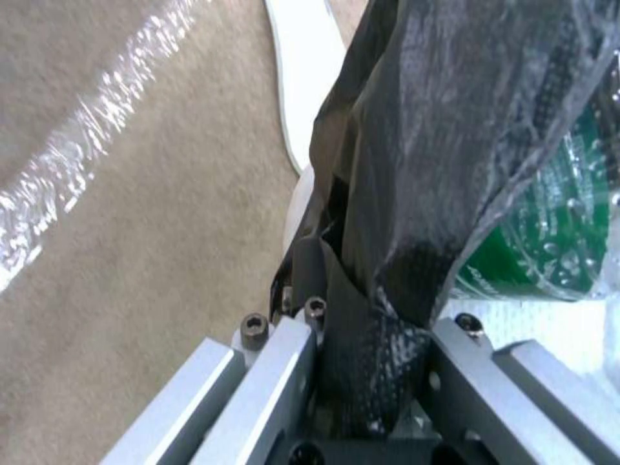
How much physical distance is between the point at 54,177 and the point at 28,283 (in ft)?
0.266

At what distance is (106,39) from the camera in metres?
0.356

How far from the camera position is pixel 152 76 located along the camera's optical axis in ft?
1.242

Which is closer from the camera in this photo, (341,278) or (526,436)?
(526,436)

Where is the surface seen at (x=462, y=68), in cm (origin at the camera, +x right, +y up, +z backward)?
(3.1, 2.5, -6.4)

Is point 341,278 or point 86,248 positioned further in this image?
point 86,248

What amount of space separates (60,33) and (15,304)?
0.701 feet

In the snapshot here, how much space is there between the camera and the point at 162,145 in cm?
37.0

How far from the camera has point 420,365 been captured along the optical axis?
82 millimetres

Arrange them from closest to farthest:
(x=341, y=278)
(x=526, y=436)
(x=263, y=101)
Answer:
1. (x=526, y=436)
2. (x=341, y=278)
3. (x=263, y=101)

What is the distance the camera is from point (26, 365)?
28.9 centimetres

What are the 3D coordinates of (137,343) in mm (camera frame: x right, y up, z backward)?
(-177, -86, -325)

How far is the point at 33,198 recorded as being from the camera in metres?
0.305

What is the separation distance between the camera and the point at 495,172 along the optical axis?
0.202 feet

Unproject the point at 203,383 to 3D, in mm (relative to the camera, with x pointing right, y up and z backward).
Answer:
(-24, -26, -73)

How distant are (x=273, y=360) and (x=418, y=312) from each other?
0.036 metres

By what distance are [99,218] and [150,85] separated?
0.133 meters

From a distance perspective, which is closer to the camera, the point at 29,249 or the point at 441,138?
the point at 441,138

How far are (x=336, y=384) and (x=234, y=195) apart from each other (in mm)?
332

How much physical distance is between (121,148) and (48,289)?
12.9 cm

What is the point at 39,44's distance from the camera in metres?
0.323

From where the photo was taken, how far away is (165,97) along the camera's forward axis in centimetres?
38.3

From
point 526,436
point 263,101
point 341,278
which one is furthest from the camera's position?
point 263,101
